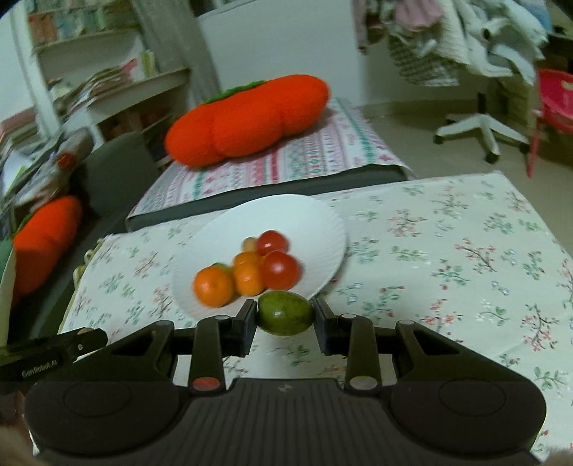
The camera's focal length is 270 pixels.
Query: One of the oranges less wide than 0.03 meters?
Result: No
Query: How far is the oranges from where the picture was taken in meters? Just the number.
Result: 0.254
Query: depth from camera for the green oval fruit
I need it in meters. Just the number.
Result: 0.124
